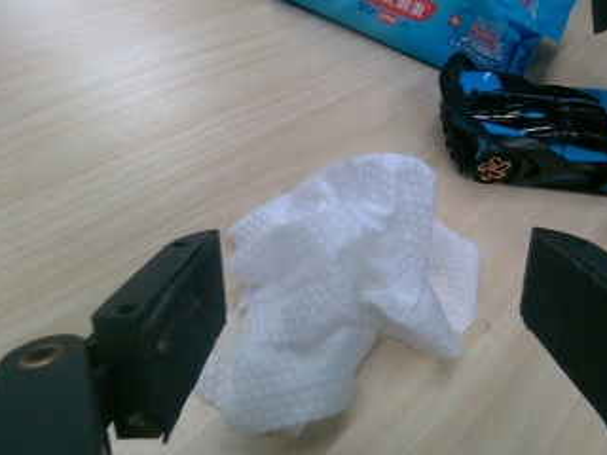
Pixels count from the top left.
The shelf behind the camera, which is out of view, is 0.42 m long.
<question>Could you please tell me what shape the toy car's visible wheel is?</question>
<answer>The toy car's visible wheel is round.</answer>
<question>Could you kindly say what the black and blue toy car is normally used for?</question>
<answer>Playing with</answer>
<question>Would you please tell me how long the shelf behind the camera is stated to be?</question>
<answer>0.42 m</answer>
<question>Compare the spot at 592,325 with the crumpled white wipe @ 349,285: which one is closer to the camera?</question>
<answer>the spot at 592,325</answer>
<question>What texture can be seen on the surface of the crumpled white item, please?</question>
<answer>Small embossed dimples</answer>
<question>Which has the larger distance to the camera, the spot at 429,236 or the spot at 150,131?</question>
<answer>the spot at 150,131</answer>
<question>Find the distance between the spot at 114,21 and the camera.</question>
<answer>~261 mm</answer>
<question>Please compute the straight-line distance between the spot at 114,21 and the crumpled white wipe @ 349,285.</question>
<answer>~237 mm</answer>
